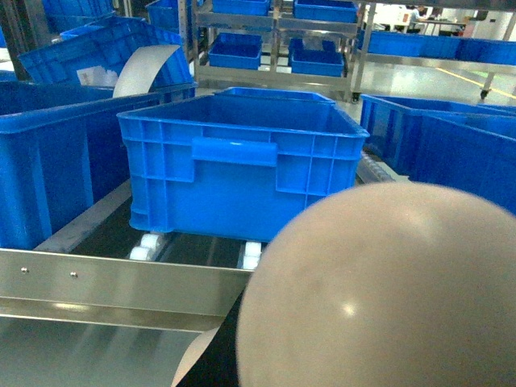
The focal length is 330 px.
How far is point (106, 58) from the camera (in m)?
0.783
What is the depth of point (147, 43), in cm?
82.4
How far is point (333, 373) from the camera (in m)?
0.063
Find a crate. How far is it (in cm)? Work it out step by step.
Pixel: (221, 168)
Endpoints: (130, 165), (356, 165)
Size in the image = 356 − 130 = 226 px
Actual size ≈ 29.3 cm
Distance from the camera = focal length × actual size ÷ size in the image = 330 × 29.3 ÷ 226 = 42.8 cm
